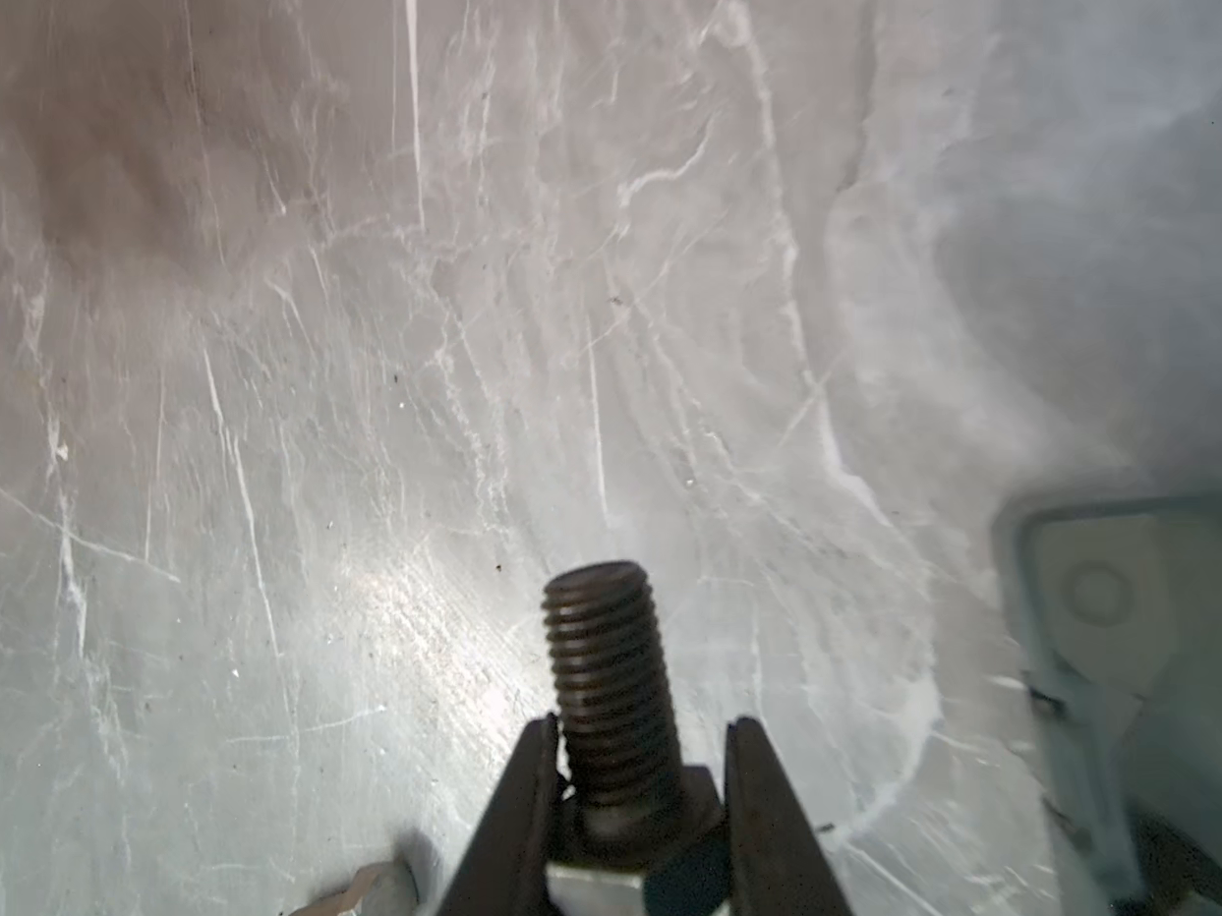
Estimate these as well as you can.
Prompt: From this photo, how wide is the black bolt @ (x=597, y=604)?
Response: 0.5 in

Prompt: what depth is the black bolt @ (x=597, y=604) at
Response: 3.3 in

